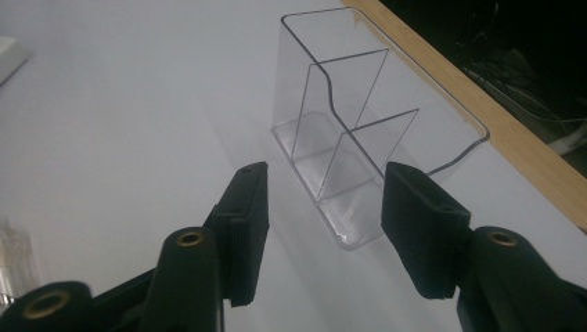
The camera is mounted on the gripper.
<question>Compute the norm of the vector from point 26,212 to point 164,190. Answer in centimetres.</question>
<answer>8.3 centimeters</answer>
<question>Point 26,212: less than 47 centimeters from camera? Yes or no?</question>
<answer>yes</answer>
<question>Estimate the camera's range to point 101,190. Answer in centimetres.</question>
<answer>21.0 centimeters</answer>
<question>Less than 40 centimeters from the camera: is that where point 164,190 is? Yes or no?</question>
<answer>yes</answer>
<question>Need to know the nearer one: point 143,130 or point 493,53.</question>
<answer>point 143,130</answer>
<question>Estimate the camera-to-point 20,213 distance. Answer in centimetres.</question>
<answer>19.2 centimeters</answer>
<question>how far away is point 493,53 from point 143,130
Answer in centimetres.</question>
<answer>211.1 centimeters</answer>
